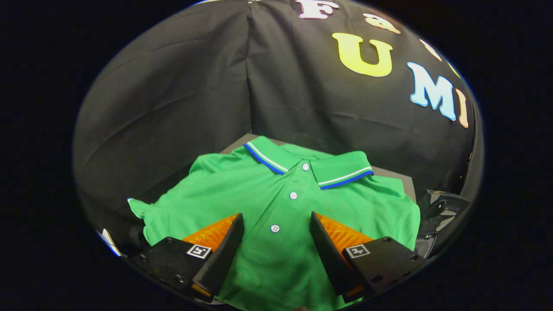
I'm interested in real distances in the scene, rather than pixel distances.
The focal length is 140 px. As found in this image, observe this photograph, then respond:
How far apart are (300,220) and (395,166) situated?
2.616ft

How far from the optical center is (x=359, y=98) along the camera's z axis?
1.803 feet

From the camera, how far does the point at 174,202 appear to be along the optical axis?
15.4 cm

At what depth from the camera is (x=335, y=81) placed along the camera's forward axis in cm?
55.0

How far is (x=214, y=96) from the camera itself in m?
0.535

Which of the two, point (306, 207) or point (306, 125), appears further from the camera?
point (306, 125)

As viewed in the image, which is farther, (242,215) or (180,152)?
(180,152)

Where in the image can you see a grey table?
[235, 144]

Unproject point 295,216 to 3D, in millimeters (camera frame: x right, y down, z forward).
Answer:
(17, 72, 151)

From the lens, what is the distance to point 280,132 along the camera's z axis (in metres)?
0.809

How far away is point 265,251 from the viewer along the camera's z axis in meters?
0.115

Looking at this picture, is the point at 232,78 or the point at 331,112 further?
the point at 331,112

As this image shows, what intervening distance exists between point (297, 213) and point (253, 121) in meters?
0.737

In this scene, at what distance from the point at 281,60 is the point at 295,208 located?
0.753 meters

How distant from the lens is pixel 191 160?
1.905ft

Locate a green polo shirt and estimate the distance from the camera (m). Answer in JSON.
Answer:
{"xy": [242, 190], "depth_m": 0.174}

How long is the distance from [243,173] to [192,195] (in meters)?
0.084

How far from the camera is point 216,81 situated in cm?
49.9

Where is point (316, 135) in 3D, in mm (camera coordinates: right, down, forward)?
(199, -169, 769)
